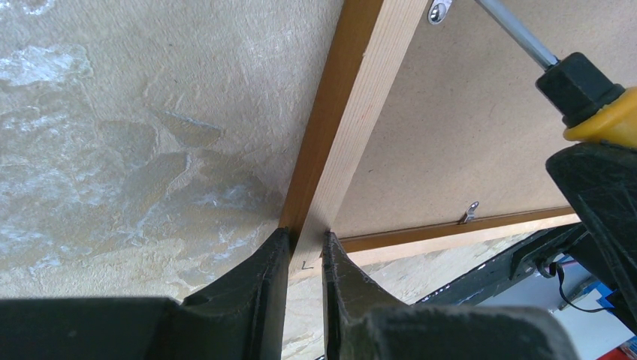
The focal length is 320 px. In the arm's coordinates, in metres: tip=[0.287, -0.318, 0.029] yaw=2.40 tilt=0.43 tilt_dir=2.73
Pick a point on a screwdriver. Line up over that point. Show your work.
Screwdriver: at (593, 101)
Where the gripper would land: (306, 235)
Offset right in the image: about 0.060 m
Offset up in the image: about 0.079 m
Image right, in the arm's axes = (cos(yaw), sin(yaw)) = (cos(2.40), sin(2.40)) = (-0.737, 0.675)
Image up, in the arm's axes = (-sin(yaw), cos(yaw)) = (-0.675, -0.737)
Move = offset right * image right + offset up * image up = 0.060 * (-0.737, 0.675) + 0.079 * (-0.675, -0.737) = (-0.098, -0.018) m
Target = tip + move = (0.287, -0.318) + (-0.098, -0.018) = (0.189, -0.336) m
Distance to move = sqrt((-0.098)^2 + (-0.018)^2) = 0.100 m
Lined up before moving (within 0.02 m)? 0.100 >= 0.02, so no
